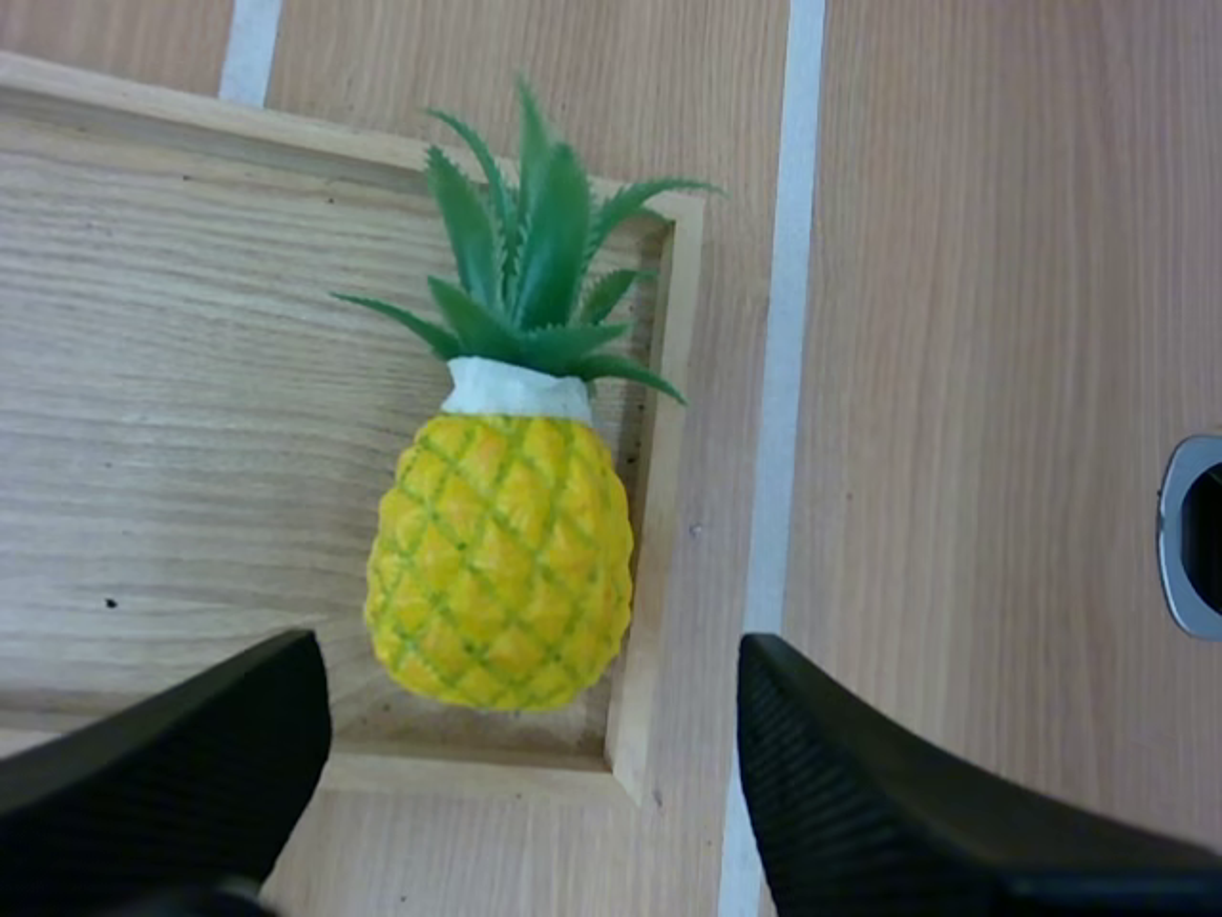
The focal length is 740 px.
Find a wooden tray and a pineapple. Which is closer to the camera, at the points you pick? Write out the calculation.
Wooden tray: pixel (210, 419), depth: about 18.7 cm
Pineapple: pixel (499, 602), depth: about 13.9 cm
Compare the depths: 13.9 < 18.7
Closer to the camera: pineapple
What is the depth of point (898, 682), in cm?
22.2
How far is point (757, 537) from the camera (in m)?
0.218
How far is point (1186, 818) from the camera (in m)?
0.236
